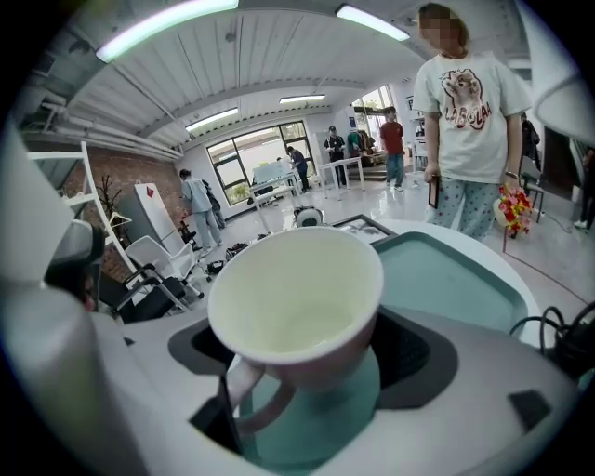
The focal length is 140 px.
Is the white cup @ (297, 297) less than 0.1 feet away from where the picture was taken? Return a boolean. False
Range to pixel (403, 207) (feet)? A rough figure will do. Number only. 6
Which of these two is further from the camera: pixel (390, 192), pixel (273, 109)? pixel (273, 109)
